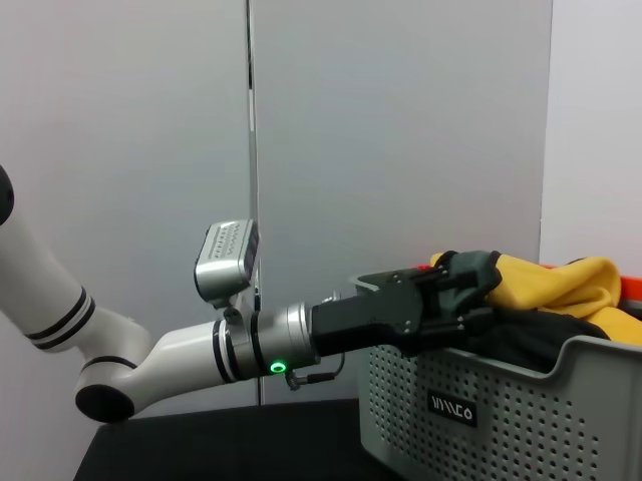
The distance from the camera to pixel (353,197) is 75.1 cm.
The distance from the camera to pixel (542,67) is 77.7 cm.
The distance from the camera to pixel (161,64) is 67.6 cm.
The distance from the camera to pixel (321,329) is 49.2 cm.
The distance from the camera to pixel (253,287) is 74.2 cm.
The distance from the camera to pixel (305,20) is 70.4 cm.
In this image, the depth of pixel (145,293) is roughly 71.4 cm.
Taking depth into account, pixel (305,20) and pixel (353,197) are 21.4 cm apart.
